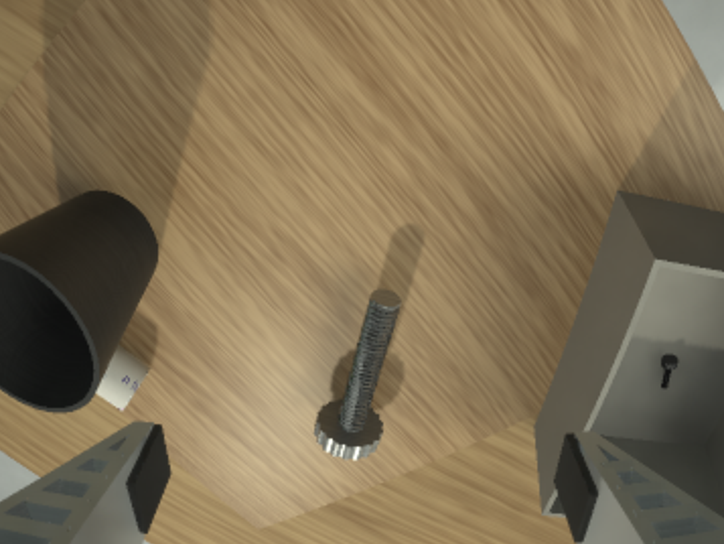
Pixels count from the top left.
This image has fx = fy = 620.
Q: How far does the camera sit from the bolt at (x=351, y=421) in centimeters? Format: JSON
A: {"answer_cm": 33}
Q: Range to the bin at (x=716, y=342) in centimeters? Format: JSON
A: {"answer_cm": 30}
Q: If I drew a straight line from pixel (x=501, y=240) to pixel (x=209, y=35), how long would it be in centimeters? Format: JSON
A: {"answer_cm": 17}
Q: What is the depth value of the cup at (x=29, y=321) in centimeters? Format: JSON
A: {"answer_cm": 30}
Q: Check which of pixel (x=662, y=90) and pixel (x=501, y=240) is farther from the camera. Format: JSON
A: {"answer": "pixel (x=501, y=240)"}
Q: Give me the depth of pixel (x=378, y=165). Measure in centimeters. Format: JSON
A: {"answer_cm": 28}
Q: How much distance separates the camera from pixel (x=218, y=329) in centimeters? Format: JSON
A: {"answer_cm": 35}
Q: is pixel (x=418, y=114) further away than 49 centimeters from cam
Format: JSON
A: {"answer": false}
